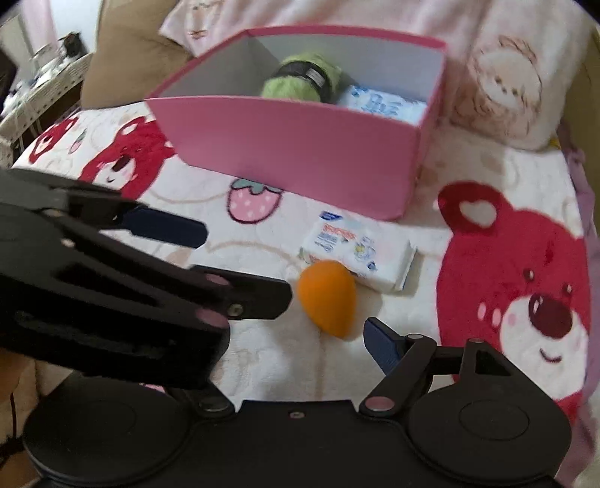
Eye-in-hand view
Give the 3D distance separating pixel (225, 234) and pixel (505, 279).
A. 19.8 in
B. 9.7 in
B.
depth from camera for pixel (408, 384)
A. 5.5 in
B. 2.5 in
B.
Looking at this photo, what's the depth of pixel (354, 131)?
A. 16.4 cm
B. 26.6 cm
A.
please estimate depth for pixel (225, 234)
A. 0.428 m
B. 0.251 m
B.
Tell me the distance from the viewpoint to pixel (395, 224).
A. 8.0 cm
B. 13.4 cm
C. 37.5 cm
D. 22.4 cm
D.
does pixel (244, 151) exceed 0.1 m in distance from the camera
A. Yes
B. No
A.
